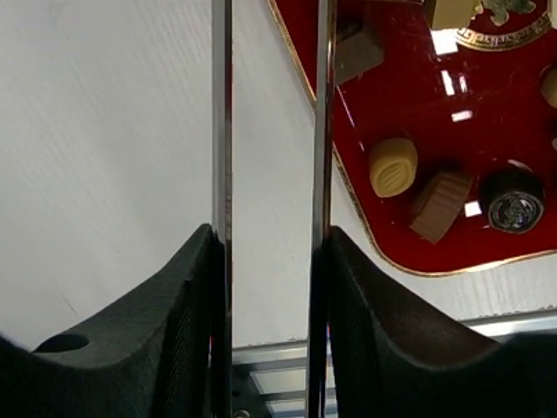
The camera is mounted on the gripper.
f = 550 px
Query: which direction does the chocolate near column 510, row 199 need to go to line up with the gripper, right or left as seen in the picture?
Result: Left.
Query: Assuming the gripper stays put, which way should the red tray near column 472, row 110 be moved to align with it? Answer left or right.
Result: Left.
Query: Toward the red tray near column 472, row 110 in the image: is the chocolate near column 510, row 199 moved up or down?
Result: Up.
